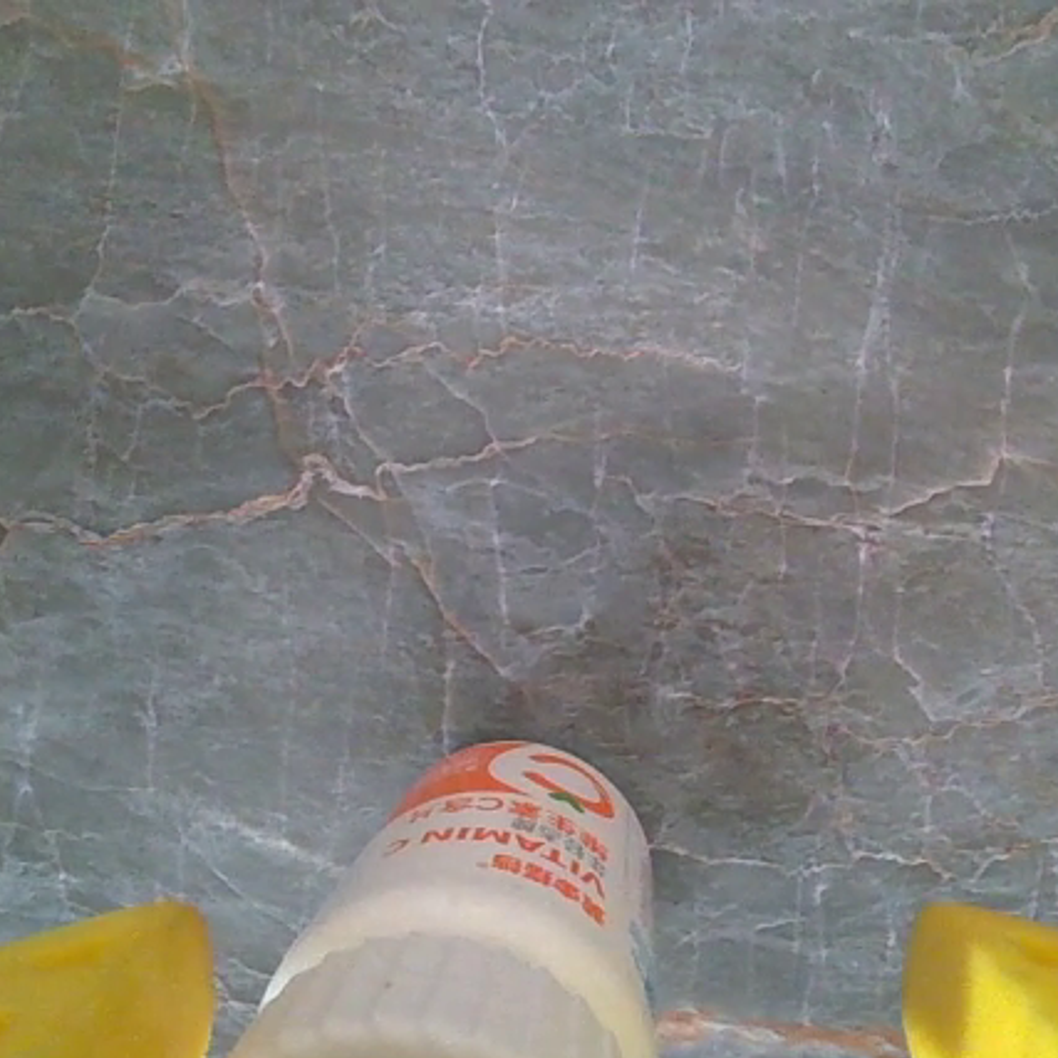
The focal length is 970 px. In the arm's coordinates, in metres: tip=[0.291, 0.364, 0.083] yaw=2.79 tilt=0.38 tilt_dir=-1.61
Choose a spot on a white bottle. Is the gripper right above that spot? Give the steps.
White bottle: pixel (454, 1029)
Spot straight below the gripper: (559, 950)
Gap right in the picture ~ -0.006 m
Gap up in the picture ~ 0.000 m
Picture right, in the arm's axes = (cos(yaw), sin(yaw)) = (cos(2.79), sin(2.79)) = (-0.939, 0.344)
Picture up, in the arm's axes = (-sin(yaw), cos(yaw)) = (-0.344, -0.939)
Move = gap right * picture right + gap up * picture up = -0.006 * (-0.939, 0.344) + 0.000 * (-0.344, -0.939) = (0.006, -0.002) m
Goal = tip + move = (0.291, 0.364) + (0.006, -0.002) = (0.297, 0.362) m
Distance to move = sqrt(0.006**2 + (-0.002)**2) = 0.006 m
Lined up (within 0.02 m)? 0.006 < 0.02, so yes
